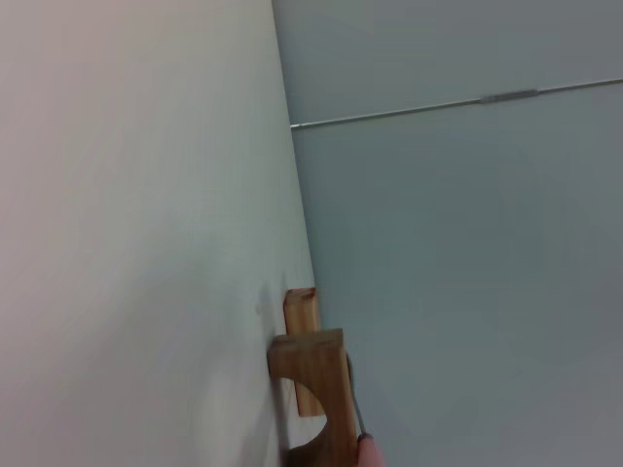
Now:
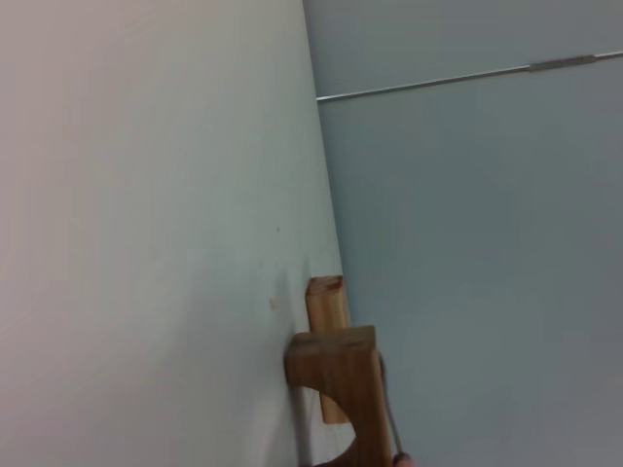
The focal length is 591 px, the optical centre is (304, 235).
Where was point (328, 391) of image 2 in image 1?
[304, 381]
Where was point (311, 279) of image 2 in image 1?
[287, 291]
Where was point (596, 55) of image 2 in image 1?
[538, 90]
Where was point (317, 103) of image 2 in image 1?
[292, 130]
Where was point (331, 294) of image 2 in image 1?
[305, 303]
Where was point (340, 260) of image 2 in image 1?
[313, 274]
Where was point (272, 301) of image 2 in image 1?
[257, 306]
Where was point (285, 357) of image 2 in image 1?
[268, 353]
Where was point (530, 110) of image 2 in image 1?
[482, 138]
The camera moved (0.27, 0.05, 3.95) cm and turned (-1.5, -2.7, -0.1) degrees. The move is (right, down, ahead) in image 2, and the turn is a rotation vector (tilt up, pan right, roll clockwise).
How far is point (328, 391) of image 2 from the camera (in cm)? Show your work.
In image 1: (304, 381)
Lens distortion: small
Without the rotation = (304, 381) rotated by (1.5, 2.7, 0.1) degrees = (332, 365)
Disparity in y = 365 − 391 = -26 px
Pixels from centre = 365 − 235 = 130 px
Depth = (focal length × move down − pixels from centre × move ahead) / disparity = (591 × 0.05 − 130 × 3.95) / (-26) = (29.55 − 513.5) / (-26) = -483.95 / (-26) = 18.6 cm
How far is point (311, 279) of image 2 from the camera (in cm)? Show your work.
In image 1: (287, 291)
Lens distortion: small
Without the rotation = (287, 291) rotated by (1.5, 2.7, 0.1) degrees = (315, 275)
Disparity in x = 315 − 311 = 4 px, too small to triangulate
Estimated depth ≈ 28.7 cm
